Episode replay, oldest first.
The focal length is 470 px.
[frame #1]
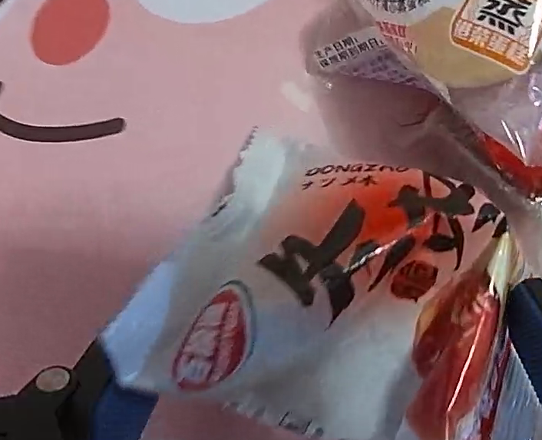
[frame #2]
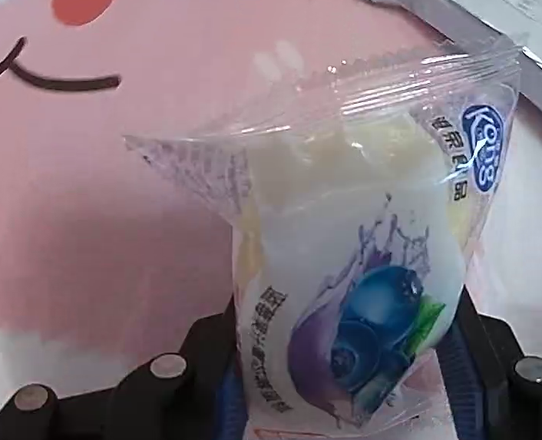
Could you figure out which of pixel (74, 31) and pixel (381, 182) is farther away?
pixel (74, 31)
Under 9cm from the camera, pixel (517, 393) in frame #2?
yes
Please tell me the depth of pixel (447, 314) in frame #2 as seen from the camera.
8.5cm
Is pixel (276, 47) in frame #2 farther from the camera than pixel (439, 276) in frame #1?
yes
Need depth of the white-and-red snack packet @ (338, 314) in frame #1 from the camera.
8.6cm
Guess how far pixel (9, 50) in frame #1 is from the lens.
15.3cm
